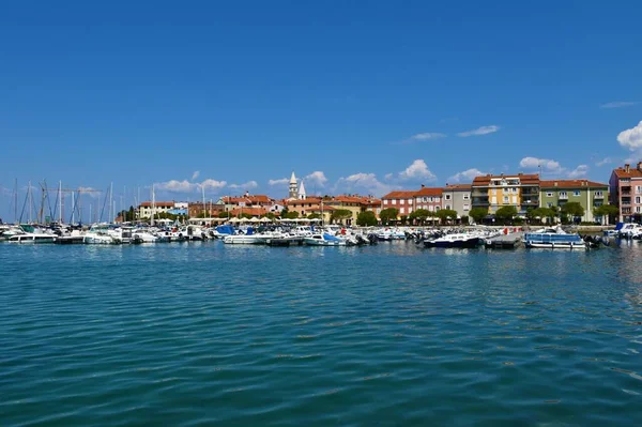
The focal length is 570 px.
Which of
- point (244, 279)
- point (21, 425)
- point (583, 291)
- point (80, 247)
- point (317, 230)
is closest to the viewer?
point (21, 425)

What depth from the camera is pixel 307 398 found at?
31.8 ft

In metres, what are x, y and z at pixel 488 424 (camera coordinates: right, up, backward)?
(2.49, -3.14, -8.49)

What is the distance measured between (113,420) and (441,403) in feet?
17.0

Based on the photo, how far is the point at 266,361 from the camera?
12164 millimetres

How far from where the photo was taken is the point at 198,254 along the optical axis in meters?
52.8

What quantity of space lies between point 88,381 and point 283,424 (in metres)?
4.38

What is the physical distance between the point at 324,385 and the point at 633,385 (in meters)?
5.67

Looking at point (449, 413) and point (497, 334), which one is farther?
point (497, 334)

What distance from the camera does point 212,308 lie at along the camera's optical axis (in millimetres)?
19422

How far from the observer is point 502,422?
8.58 m

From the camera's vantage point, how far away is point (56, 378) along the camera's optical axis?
1096 centimetres

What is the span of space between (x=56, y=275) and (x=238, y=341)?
71.1 feet

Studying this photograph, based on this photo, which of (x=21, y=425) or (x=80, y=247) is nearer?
(x=21, y=425)

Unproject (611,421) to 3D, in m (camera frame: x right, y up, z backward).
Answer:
(4.43, -3.16, -8.70)

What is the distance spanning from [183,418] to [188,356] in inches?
157

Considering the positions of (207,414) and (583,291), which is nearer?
(207,414)

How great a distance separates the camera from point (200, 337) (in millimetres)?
14602

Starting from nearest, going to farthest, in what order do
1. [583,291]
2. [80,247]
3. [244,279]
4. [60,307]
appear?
[60,307]
[583,291]
[244,279]
[80,247]

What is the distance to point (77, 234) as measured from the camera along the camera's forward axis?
75938 millimetres

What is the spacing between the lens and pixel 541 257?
45750 millimetres

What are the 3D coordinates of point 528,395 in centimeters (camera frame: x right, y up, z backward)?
(357, -314, -984)

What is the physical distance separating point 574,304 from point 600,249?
39080 mm
